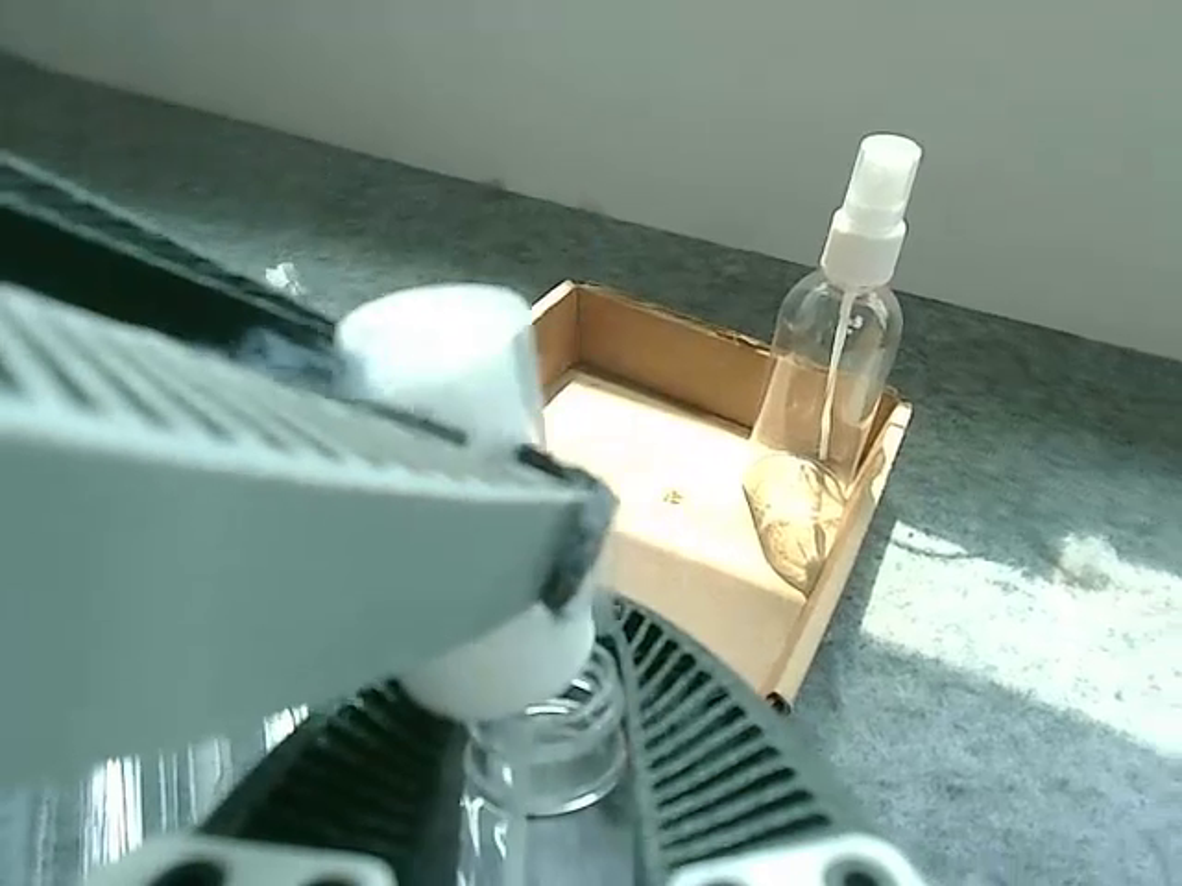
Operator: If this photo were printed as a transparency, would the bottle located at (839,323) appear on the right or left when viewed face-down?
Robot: Left.
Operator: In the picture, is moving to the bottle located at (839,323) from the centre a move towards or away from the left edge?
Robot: Away from.
